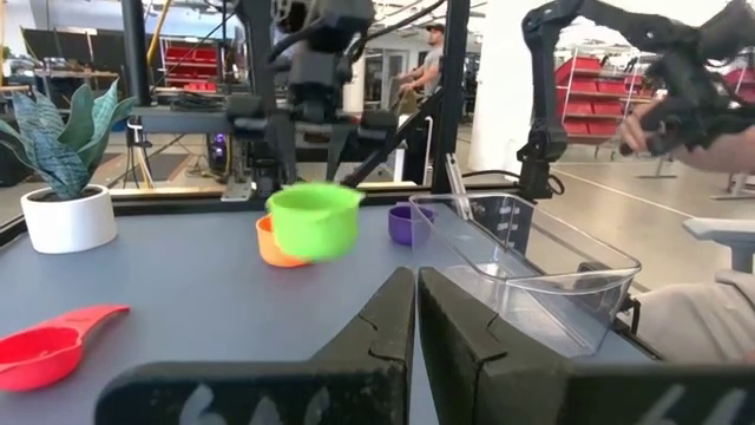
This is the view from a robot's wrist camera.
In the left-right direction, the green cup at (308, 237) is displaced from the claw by 2.8 inches to the left.
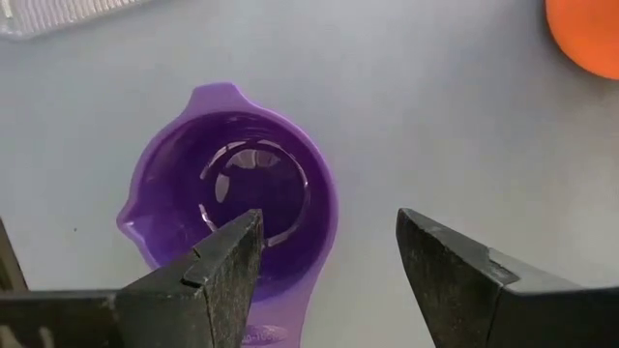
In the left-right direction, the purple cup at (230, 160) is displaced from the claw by 1.9 inches to the left.
